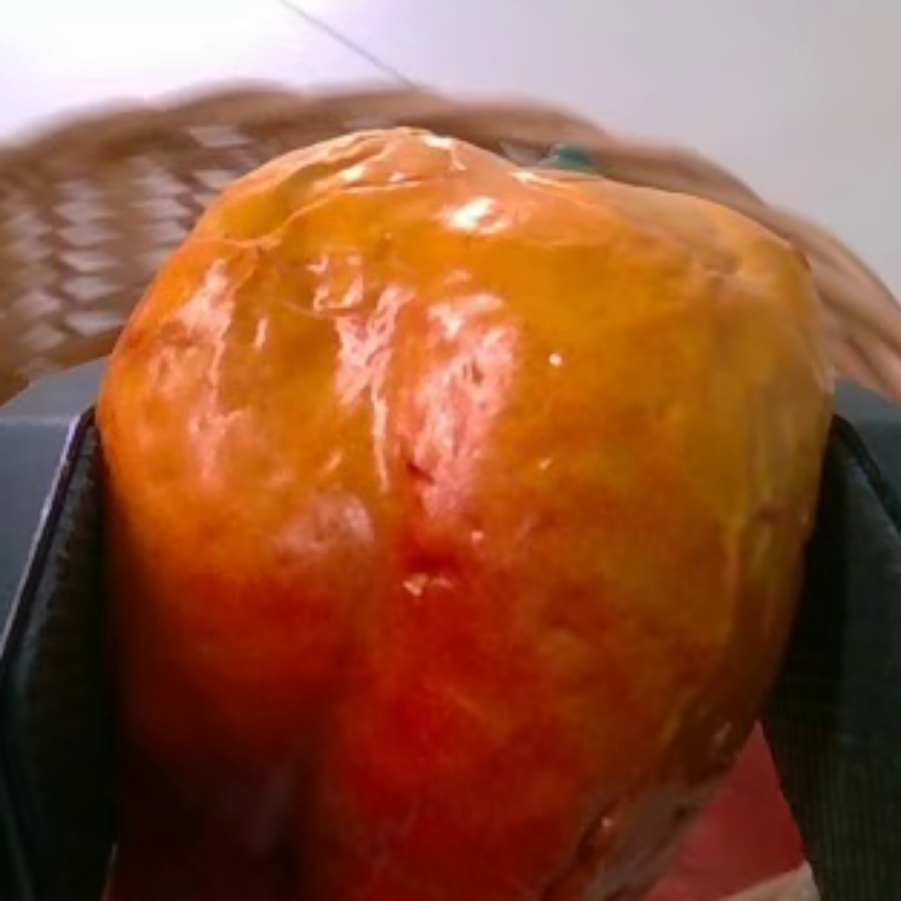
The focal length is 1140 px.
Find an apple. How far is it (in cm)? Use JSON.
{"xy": [462, 577], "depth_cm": 6.3}
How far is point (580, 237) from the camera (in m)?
0.071
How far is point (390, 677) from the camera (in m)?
0.065
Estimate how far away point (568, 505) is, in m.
0.063
